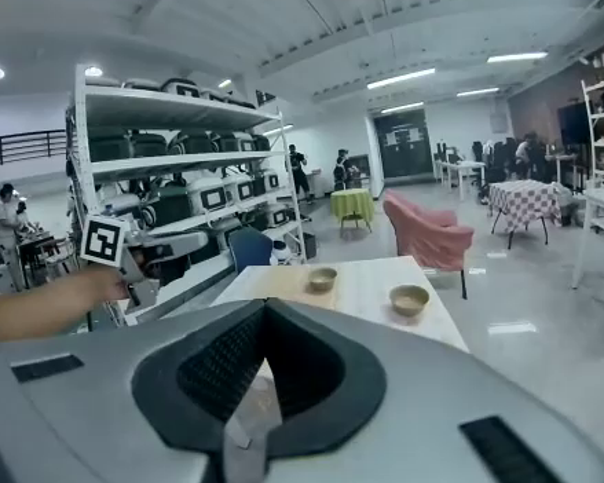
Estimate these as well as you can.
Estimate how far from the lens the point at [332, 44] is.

190.8 centimeters.

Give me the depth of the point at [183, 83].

112.8 centimeters.

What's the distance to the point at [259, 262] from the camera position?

174.8 centimeters.

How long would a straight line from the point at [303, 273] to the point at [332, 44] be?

278.1 centimeters.

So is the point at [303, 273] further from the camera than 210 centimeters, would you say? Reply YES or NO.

NO.

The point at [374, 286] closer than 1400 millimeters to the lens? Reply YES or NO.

YES.

